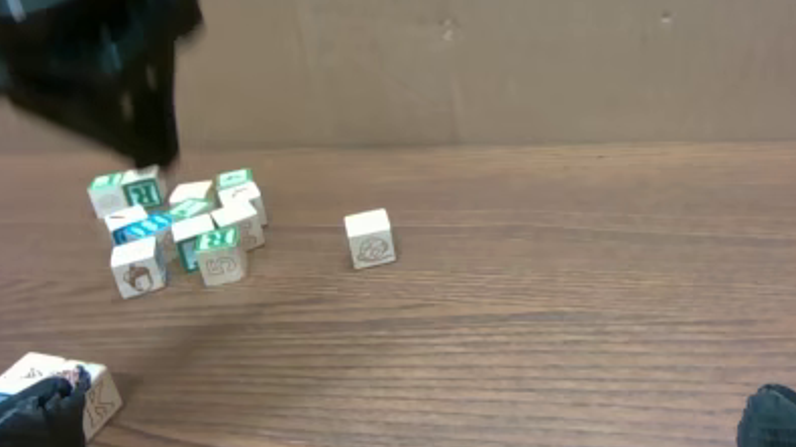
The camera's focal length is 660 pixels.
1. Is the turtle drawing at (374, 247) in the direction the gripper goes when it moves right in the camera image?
no
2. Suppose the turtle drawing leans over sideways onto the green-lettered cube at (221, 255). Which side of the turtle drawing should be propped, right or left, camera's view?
left
